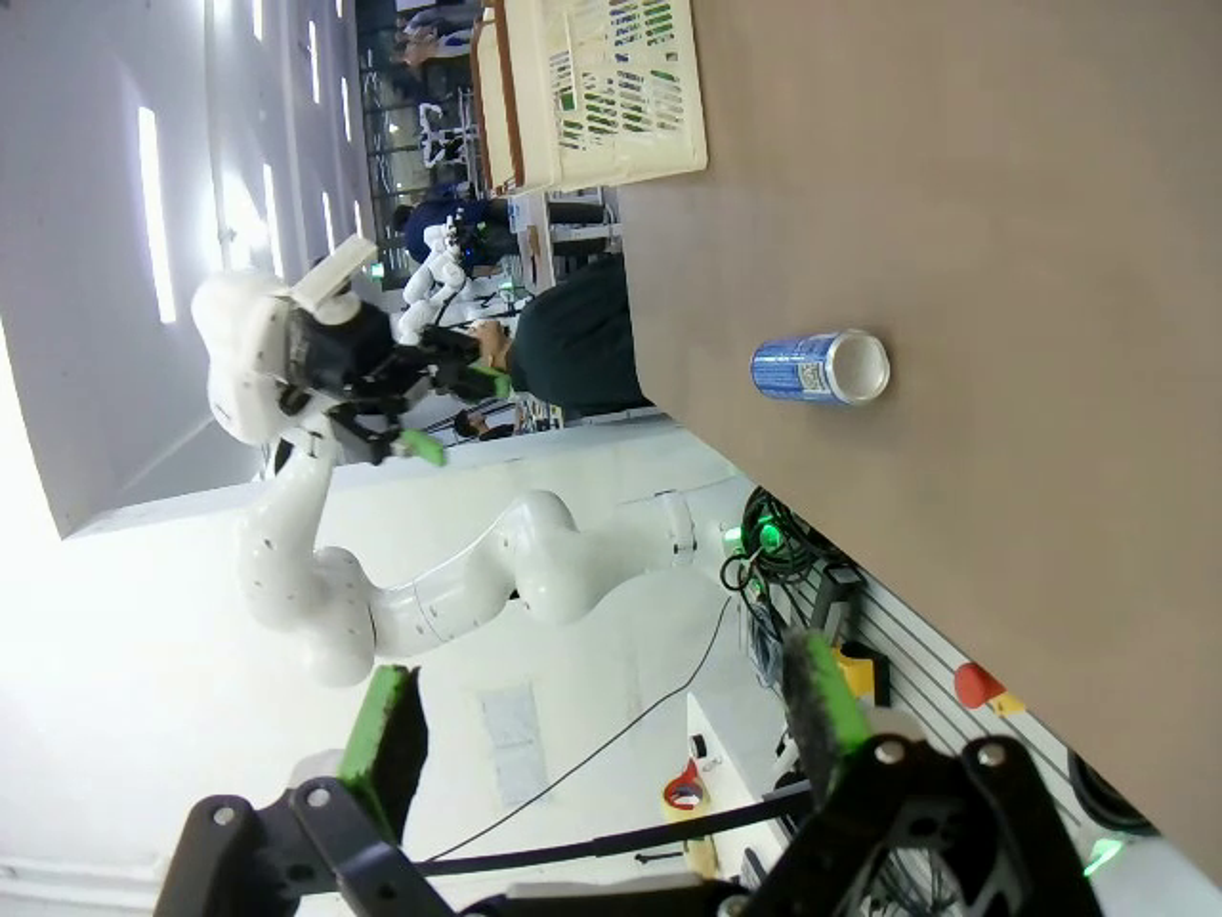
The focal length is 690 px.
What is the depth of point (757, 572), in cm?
95.4
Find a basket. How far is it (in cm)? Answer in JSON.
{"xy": [592, 81], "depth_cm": 61.6}
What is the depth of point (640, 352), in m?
1.088
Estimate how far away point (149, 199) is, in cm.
248.2
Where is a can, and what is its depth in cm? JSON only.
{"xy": [842, 367], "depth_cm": 45.7}
